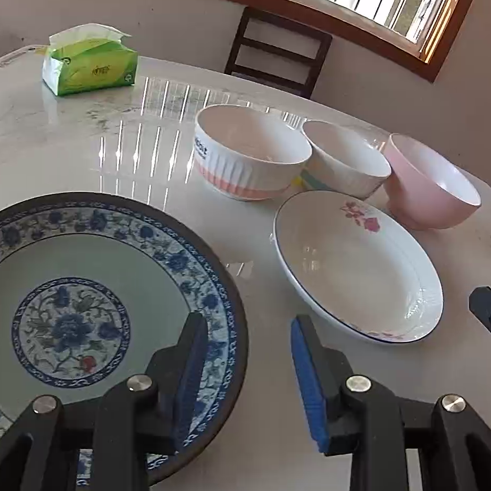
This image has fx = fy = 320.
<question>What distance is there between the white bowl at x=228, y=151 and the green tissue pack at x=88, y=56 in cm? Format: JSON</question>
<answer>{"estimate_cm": 30.9}</answer>
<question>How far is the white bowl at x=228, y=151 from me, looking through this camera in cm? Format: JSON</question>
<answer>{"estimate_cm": 25.5}</answer>
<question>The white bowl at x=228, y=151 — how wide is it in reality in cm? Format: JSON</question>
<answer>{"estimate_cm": 9.7}</answer>
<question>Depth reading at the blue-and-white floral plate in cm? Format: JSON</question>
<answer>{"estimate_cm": 17.2}</answer>
